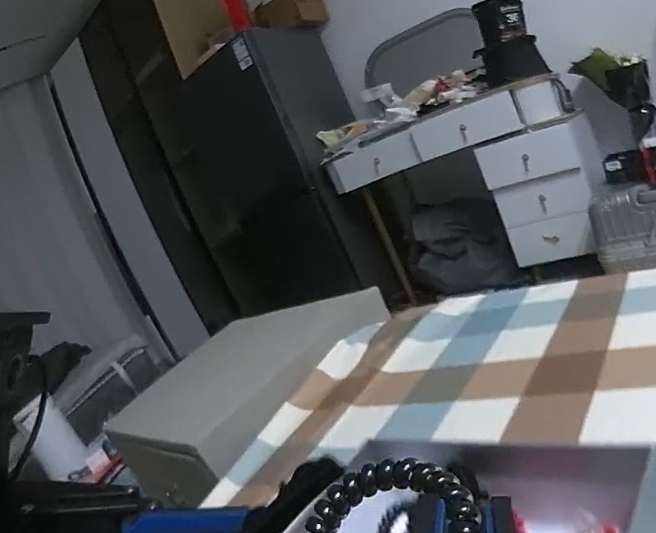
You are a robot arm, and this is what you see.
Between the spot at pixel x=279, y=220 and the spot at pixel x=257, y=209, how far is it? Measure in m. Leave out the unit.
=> 0.14
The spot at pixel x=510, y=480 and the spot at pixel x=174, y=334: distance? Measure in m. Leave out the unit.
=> 3.31
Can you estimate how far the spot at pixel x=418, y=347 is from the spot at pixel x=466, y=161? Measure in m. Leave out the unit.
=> 1.71
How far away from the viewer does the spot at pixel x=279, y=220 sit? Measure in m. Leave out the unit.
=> 2.30
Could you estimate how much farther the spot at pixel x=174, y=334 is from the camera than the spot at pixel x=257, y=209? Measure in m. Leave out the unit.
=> 0.96
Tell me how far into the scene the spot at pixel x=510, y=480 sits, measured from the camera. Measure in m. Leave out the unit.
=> 0.24
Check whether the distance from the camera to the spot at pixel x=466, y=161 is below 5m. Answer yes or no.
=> Yes.
